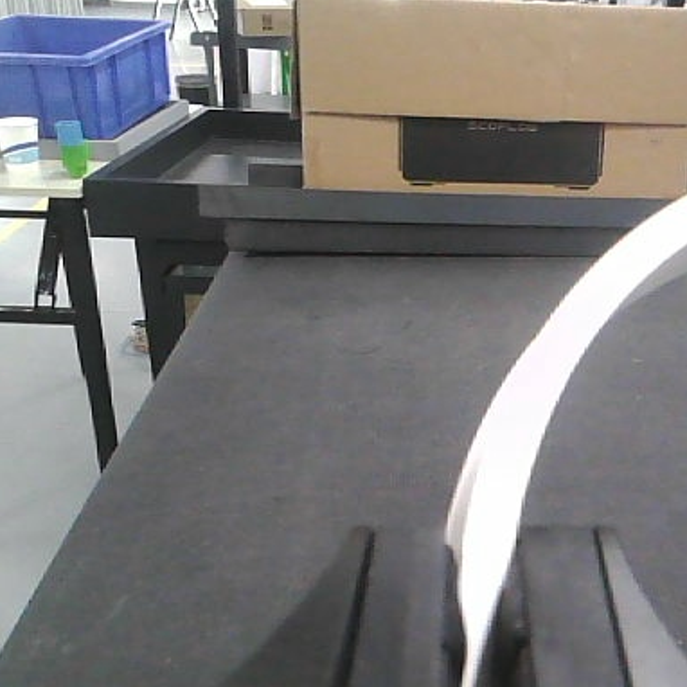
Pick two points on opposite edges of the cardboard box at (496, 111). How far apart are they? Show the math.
Physical size ≈ 20.7 cm
Edge pixels: (494, 191), (500, 3)
Size in pixels = √((500 - 494)² + (191 - 3)²) = 188 px
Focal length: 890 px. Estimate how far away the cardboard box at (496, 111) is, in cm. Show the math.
Distance from the camera = focal length · physical size / size in pixels = 890 · 20.7 / 188 = 98.0 cm
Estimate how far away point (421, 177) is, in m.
1.04
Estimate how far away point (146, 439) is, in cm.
68.5
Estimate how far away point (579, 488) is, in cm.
63.2
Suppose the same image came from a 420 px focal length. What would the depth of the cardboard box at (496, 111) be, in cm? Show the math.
Distance from the camera = focal length · physical size / size in pixels = 420 · 20.7 / 188 = 46.2 cm
